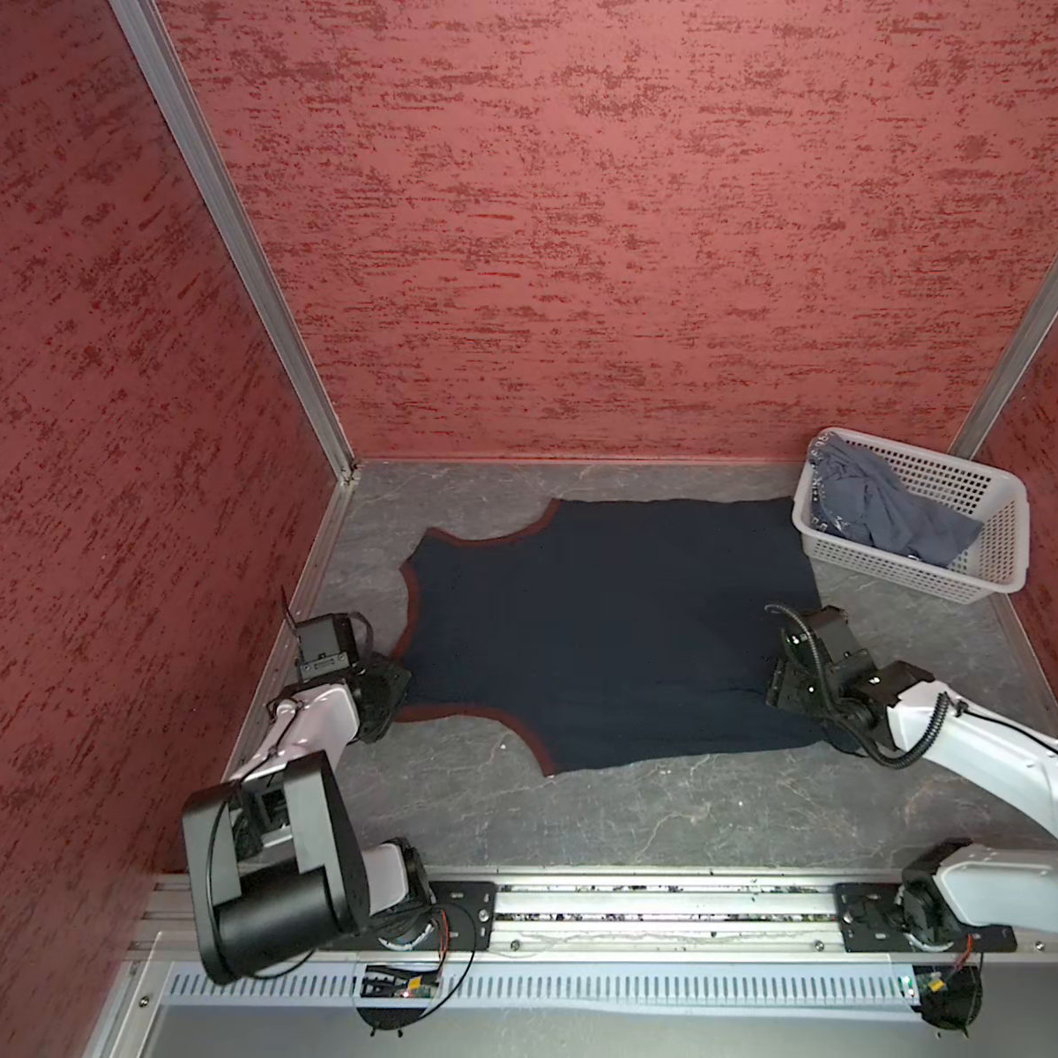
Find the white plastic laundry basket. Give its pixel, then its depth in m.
(914, 517), 1.093 m
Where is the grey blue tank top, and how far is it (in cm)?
(854, 494), 103.7 cm
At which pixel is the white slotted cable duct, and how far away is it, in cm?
(308, 988), 71.1 cm
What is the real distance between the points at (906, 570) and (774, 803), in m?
0.417
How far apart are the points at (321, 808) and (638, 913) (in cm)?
48.1
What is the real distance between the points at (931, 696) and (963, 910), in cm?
22.0
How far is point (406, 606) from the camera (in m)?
1.032
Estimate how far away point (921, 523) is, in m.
1.091
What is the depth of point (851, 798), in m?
0.852
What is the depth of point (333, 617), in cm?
73.8
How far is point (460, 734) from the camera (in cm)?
89.6
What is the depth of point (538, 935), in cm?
74.4
